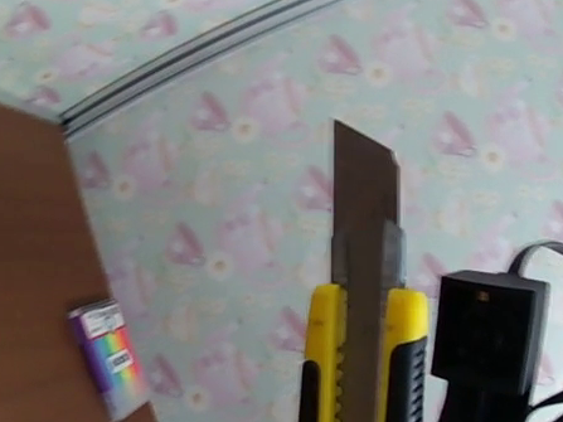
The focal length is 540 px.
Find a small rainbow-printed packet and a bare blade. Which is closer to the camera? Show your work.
Small rainbow-printed packet: pixel (98, 323), depth ≈ 60.8 cm
Bare blade: pixel (364, 243), depth ≈ 12.5 cm
Comparison: 12.5 < 60.8
Closer to the camera: bare blade
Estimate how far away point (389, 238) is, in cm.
12.4
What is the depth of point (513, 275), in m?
0.207
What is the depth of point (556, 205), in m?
0.625
